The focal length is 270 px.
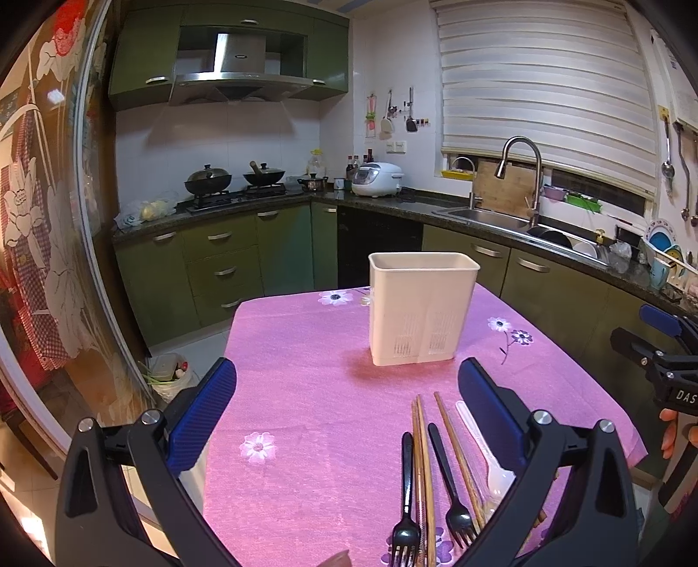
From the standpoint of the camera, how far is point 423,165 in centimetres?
161.7

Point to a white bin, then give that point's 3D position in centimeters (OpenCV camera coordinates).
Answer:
[170,377], at (-80.9, 42.1, 99.1)

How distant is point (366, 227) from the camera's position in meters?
1.410

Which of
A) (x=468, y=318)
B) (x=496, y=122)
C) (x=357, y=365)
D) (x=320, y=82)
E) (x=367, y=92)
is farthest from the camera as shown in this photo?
(x=367, y=92)

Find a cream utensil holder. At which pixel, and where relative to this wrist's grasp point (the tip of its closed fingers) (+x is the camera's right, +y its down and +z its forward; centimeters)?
(421, 307), offset (9.8, -0.7, 21.2)

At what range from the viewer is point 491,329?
18.18 inches

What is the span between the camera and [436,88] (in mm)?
1327

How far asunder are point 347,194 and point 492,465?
171.1 centimetres

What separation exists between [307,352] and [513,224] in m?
1.171

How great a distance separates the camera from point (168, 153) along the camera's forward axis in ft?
4.669

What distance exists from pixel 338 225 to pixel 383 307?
1.316m

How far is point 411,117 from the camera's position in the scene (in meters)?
1.546

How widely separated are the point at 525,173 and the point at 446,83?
2.678ft

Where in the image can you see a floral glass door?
(39, 218)

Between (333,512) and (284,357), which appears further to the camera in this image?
(284,357)

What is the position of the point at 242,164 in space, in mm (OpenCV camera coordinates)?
(-813, -947, 1828)

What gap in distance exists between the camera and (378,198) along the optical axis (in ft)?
4.950

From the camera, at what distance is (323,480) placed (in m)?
0.224

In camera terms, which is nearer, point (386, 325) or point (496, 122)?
point (386, 325)

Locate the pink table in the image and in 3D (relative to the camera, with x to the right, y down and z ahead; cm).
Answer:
(306, 393), at (-5.5, 14.4, 34.0)

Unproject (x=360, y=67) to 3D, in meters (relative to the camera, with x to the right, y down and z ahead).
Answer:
(0.114, -1.757, 1.630)

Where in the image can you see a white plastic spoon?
[482,445]
